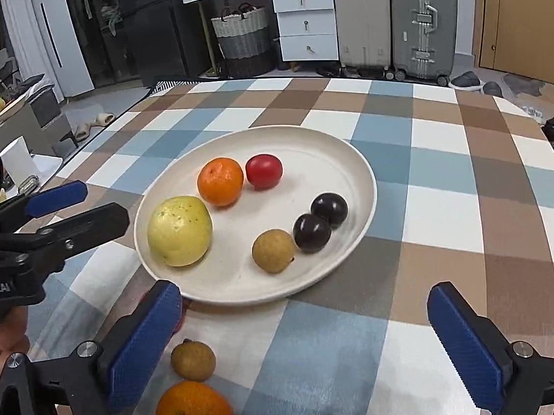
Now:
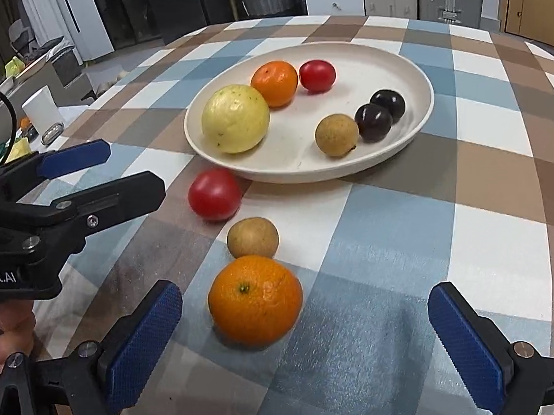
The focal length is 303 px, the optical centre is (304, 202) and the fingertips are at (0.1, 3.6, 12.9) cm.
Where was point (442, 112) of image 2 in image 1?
[390, 207]
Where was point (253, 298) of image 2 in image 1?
out of view
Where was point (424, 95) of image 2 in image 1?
[369, 193]
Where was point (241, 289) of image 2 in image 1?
out of view
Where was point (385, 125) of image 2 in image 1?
[323, 237]
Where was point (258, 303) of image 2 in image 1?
out of view
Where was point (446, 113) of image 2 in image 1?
[393, 209]
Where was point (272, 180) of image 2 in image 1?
[211, 302]
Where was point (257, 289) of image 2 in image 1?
out of view
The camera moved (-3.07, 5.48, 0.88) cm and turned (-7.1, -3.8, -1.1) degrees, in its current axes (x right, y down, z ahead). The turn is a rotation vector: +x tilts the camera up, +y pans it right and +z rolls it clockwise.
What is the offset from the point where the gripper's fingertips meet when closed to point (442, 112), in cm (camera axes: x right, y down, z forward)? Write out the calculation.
Match in image 1: (390, 207)
Lens distortion: too large to triangulate
Depth ≈ 24.1 cm
Right of the camera ≈ 12.3 cm
Down from the camera ≈ -8.1 cm
From the fingertips = (right, down, depth) − fingertips = (12.3, -8.1, 24.1) − (0.1, 3.6, 12.9) = (12.2, -11.7, 11.2) cm
Between the fingers? no
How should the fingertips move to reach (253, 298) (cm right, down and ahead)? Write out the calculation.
Match in image 1: out of view, so can't triangulate
Depth ≈ 12.1 cm
Right of the camera ≈ -2.1 cm
Down from the camera ≈ 4.0 cm
From the fingertips = (right, down, depth) − fingertips = (-2.1, 4.0, 12.1) − (0.1, 3.6, 12.9) = (-2.2, 0.4, -0.8) cm
Between the fingers? maybe
